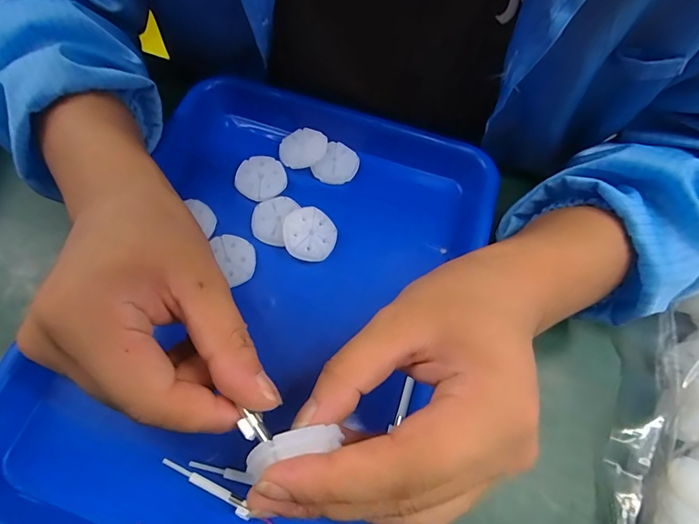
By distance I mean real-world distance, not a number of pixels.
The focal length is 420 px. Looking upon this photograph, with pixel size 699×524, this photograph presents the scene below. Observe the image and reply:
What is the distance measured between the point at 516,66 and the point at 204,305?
0.721ft

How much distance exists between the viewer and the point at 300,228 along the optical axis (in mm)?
288

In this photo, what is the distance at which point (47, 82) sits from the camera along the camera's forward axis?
0.692ft

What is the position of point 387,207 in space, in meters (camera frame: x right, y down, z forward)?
(0.029, -0.042, 0.329)

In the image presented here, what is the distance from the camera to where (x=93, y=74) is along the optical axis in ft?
0.743

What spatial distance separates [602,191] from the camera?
24.2 cm

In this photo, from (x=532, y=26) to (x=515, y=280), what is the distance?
137 millimetres

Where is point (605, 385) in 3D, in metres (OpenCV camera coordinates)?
(0.166, 0.081, 0.290)

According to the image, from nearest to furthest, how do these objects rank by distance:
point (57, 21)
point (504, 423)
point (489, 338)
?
point (504, 423), point (489, 338), point (57, 21)

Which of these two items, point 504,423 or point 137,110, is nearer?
point 504,423

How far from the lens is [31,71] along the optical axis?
0.695 feet

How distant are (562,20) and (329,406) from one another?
0.217m

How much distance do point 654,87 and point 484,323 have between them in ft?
0.613

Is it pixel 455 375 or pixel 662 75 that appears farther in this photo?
pixel 662 75

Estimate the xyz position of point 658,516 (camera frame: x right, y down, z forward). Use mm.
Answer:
(163, 135, 237)

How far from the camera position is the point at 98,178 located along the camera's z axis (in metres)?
0.206

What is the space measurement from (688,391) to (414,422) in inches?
8.38

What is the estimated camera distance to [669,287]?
0.765 ft

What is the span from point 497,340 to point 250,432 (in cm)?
10.3

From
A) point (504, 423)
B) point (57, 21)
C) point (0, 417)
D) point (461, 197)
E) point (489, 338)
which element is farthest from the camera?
point (461, 197)

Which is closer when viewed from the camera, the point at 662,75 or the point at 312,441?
the point at 312,441

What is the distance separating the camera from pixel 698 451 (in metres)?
0.243

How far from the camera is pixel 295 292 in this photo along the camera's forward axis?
298mm
